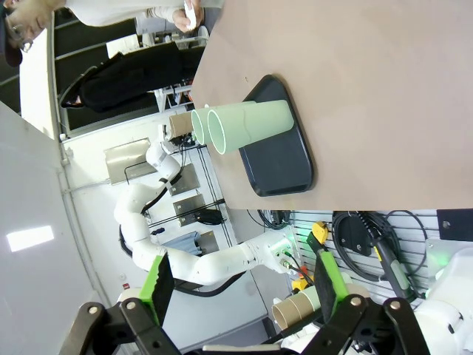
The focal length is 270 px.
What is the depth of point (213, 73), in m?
0.86
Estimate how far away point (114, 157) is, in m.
3.90
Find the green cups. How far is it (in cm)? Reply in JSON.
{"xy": [251, 124], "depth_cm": 48.6}
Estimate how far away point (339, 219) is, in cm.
69.5
